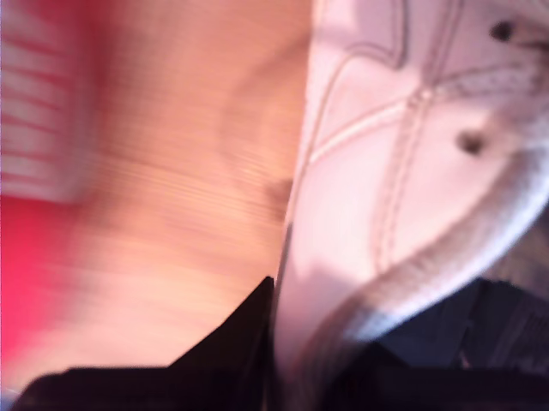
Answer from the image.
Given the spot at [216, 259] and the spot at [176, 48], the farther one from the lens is the spot at [216, 259].
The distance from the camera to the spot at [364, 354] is 0.080 metres.
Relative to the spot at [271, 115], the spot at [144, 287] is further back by 0.042 metres.
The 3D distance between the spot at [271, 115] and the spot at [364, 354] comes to 0.106 metres.
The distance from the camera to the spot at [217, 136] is 0.168 metres.
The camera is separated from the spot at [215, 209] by 0.178 metres.
